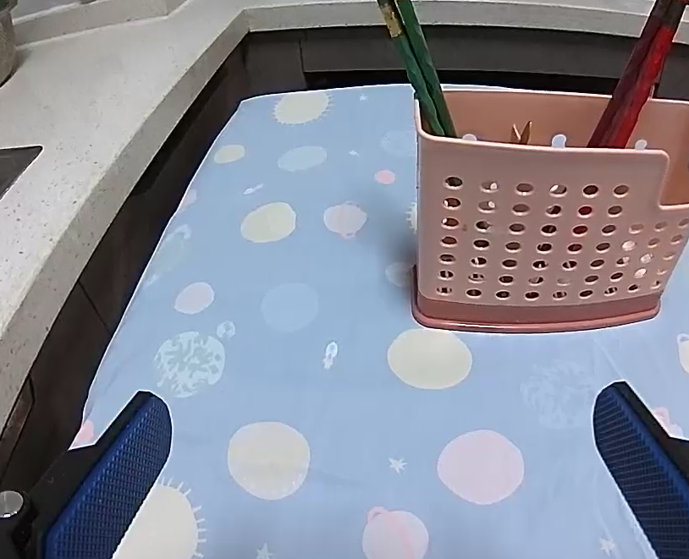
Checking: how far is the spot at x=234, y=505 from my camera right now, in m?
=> approx. 0.274 metres
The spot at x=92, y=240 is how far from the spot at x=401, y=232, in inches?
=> approx. 10.1 inches
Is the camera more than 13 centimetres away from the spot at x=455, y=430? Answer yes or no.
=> yes
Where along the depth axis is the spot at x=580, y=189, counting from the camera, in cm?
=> approx. 25.4 centimetres
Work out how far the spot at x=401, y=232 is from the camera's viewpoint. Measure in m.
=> approx. 0.413 metres
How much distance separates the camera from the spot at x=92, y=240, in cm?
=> approx. 39.9 centimetres
